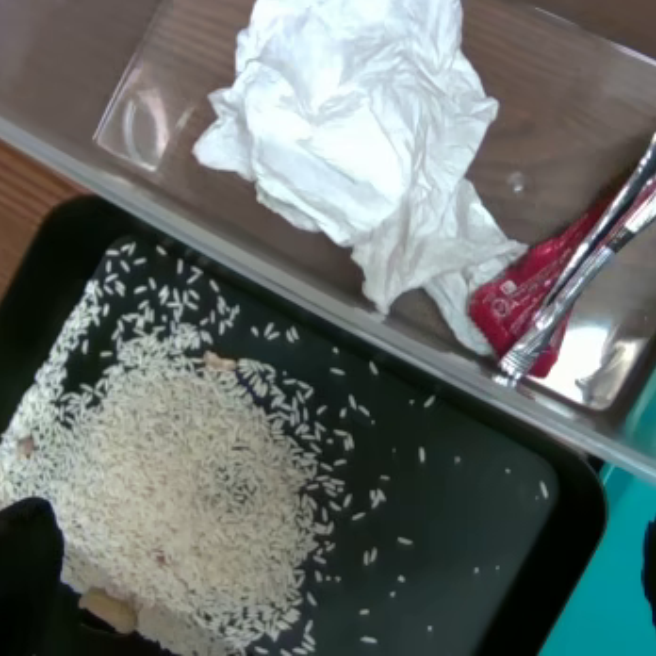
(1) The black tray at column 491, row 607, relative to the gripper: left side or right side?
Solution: right
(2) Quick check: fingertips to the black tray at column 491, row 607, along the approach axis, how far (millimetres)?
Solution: 119 millimeters
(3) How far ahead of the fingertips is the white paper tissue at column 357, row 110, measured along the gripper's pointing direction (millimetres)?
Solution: 209 millimeters
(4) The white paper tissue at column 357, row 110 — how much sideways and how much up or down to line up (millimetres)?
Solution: 1 millimeter right; 36 millimeters up
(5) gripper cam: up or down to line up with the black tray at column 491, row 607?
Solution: down
